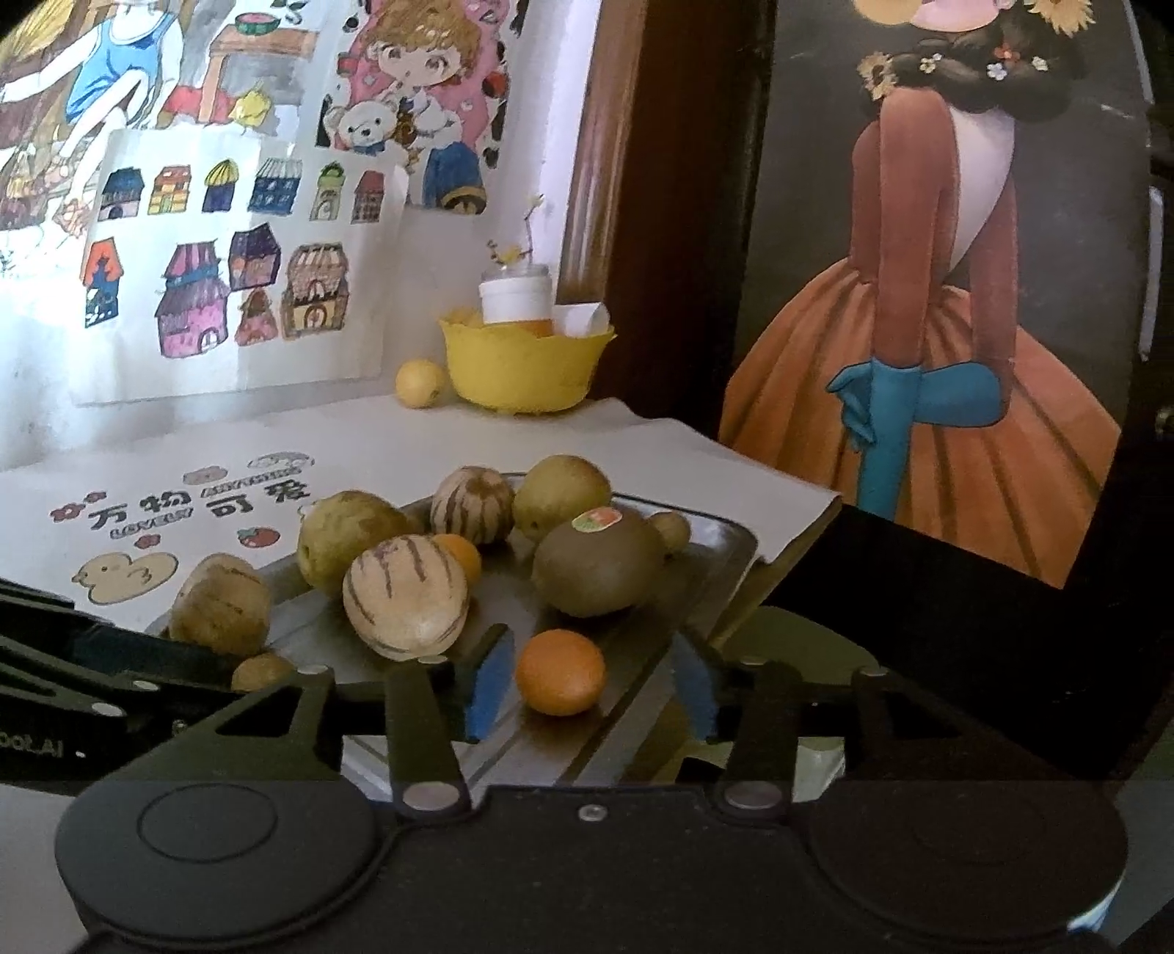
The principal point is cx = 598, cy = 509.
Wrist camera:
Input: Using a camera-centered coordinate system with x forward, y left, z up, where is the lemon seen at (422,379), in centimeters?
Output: (57.2, 18.8, 14.0)
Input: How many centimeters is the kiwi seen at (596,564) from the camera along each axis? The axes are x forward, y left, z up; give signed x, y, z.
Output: (24.1, -0.1, -2.5)
